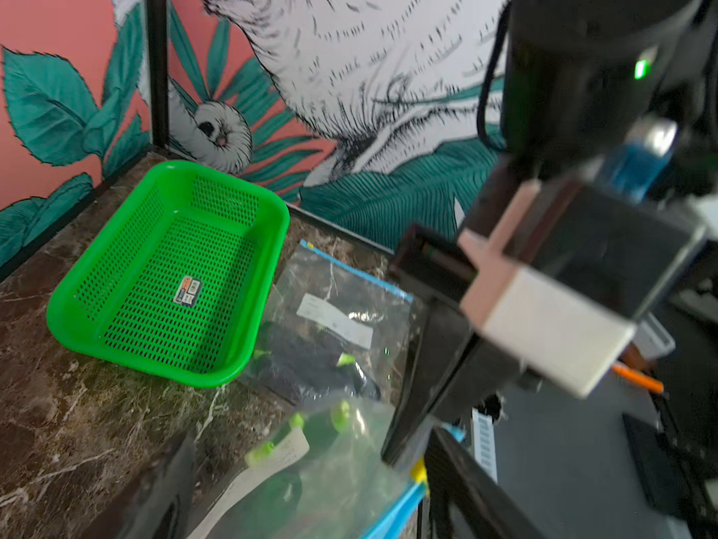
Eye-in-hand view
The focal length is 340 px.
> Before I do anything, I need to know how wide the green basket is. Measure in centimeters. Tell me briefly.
The width of the green basket is 26.7 cm.
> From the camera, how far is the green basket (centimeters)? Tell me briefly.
The depth of the green basket is 69.6 cm.
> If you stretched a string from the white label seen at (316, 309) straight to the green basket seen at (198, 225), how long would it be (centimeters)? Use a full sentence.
The green basket seen at (198, 225) lies at a distance from the white label seen at (316, 309) of about 29.2 cm.
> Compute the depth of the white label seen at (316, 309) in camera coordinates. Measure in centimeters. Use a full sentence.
The white label seen at (316, 309) has a depth from the camera of 61.2 cm.
